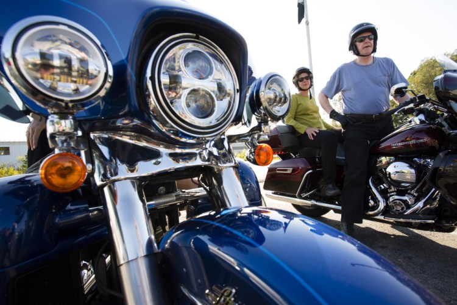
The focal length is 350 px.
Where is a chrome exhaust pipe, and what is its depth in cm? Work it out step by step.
Location: (300, 200)
Opposite edges: (264, 194), (340, 208)
Size in the image = √((340 - 264)² + (208 - 194)²) = 77 px
Actual size ≈ 70.4 cm
Distance = focal length × actual size / size in the image = 350 × 70.4 / 77 = 320.0 cm
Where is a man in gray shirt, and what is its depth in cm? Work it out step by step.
Location: (360, 112)
Opposite edges: (349, 233), (367, 22)
Size in the image = √((367 - 349)² + (233 - 22)²) = 212 px
Actual size ≈ 173.3 cm
Distance = focal length × actual size / size in the image = 350 × 173.3 / 212 = 286.1 cm
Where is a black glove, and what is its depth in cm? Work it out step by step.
Location: (342, 118)
Opposite edges: (330, 113), (353, 123)
Size in the image = √((353 - 330)² + (123 - 113)²) = 25 px
Actual size ≈ 20.3 cm
Distance = focal length × actual size / size in the image = 350 × 20.3 / 25 = 284.2 cm
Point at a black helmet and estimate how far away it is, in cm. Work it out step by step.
Location: (359, 32)
Opposite edges: (349, 50), (373, 24)
Size in the image = √((373 - 349)² + (50 - 24)²) = 35 px
Actual size ≈ 28.7 cm
Distance = focal length × actual size / size in the image = 350 × 28.7 / 35 = 287.0 cm
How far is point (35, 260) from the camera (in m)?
1.334
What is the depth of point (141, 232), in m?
1.233
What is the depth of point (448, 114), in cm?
249.4
